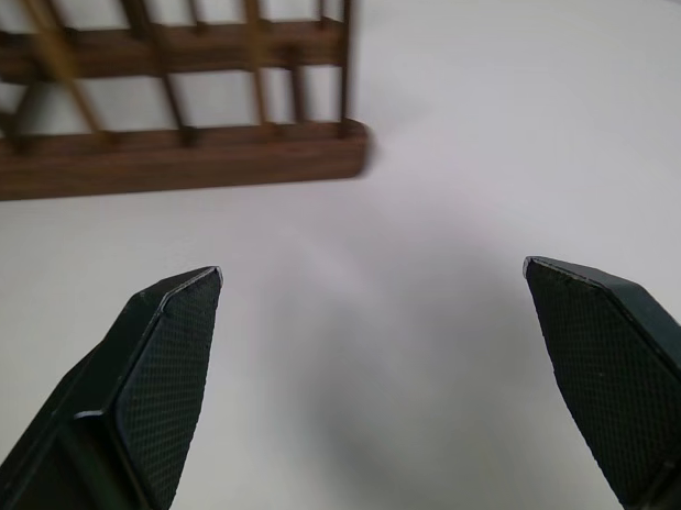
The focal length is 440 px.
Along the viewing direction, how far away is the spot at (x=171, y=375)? 2.8 inches.
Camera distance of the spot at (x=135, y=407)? 2.4 inches.
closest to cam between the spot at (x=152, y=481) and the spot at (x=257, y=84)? The spot at (x=152, y=481).
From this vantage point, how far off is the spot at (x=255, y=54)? 6.6 inches.
